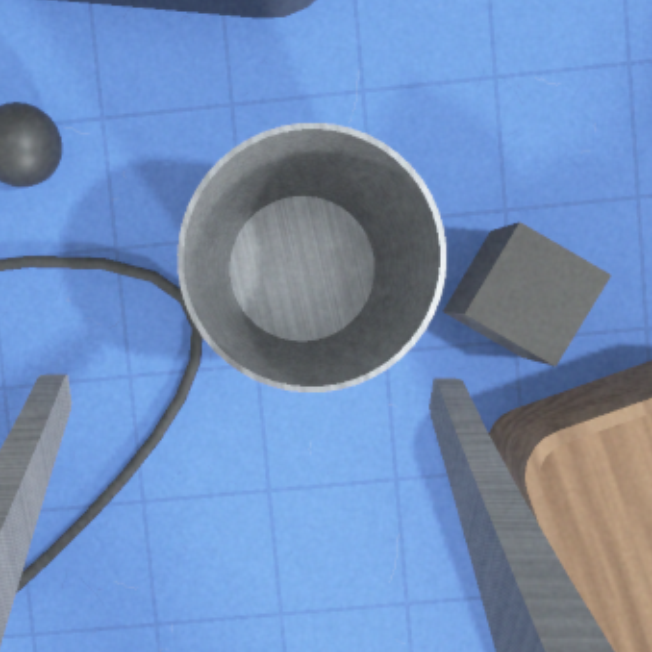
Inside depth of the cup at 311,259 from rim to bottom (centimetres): 7.7
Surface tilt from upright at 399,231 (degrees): 6
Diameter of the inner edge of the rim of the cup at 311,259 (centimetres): 6.5
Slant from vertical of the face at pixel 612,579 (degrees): 90
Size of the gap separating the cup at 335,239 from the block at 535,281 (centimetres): 2.0
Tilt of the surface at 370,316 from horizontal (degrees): 79
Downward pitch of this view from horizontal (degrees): 86
